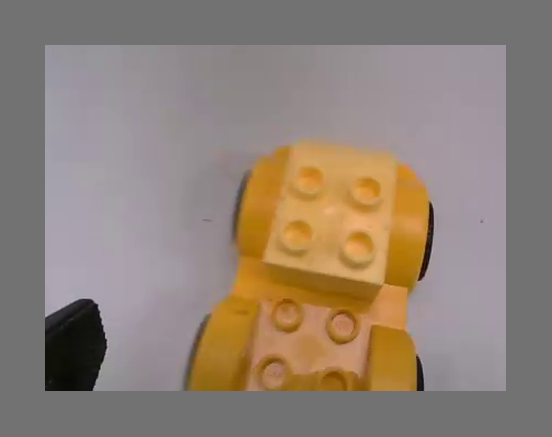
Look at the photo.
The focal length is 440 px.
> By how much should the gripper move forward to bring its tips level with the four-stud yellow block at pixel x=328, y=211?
3.3 cm
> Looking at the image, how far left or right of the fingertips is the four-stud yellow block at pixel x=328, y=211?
right 0.5 cm
